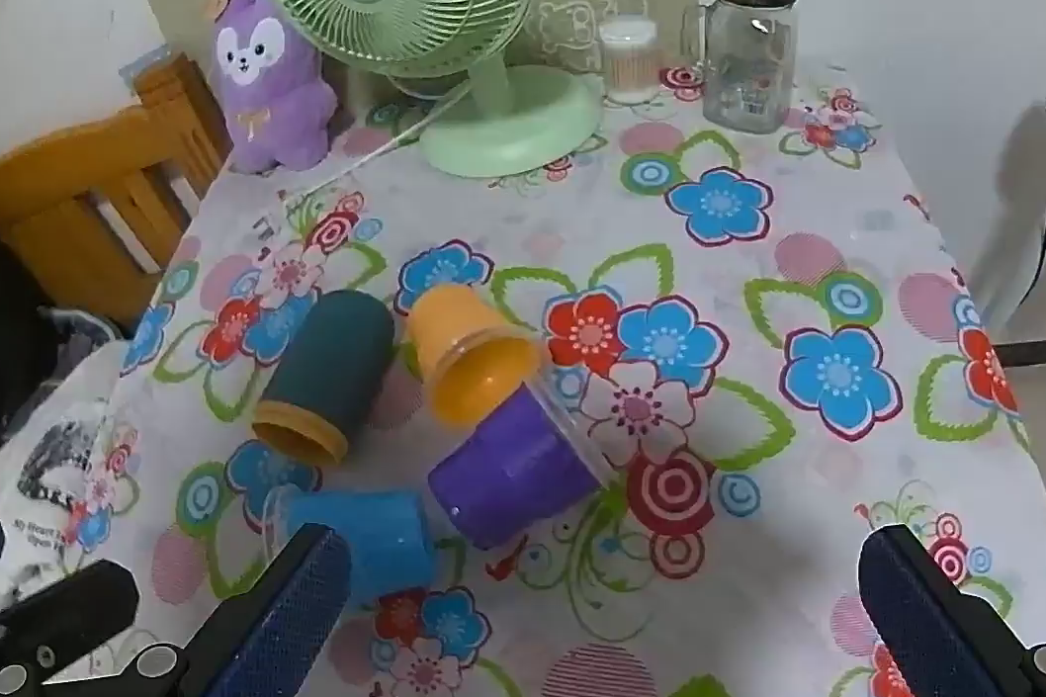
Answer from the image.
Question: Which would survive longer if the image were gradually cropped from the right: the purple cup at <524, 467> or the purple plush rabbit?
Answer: the purple plush rabbit

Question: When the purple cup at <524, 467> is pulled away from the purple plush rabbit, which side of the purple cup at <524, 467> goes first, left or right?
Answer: right

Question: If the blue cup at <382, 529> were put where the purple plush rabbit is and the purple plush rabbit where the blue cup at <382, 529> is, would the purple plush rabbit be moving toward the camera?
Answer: yes

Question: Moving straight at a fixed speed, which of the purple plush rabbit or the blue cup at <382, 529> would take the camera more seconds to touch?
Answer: the purple plush rabbit

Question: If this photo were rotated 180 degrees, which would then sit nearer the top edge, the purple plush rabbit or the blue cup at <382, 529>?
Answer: the blue cup

